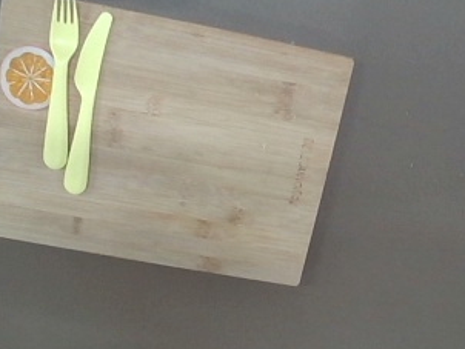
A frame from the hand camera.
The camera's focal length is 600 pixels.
1. Sliding the orange at (28, 65) straight sideways out of the frame, which way is the shorter trip, right or left?
A) left
B) right
A)
2. If every pixel's x were replaced by width minus x, which side would the orange at (28, 65) land on, left or right?
A) left
B) right
B)
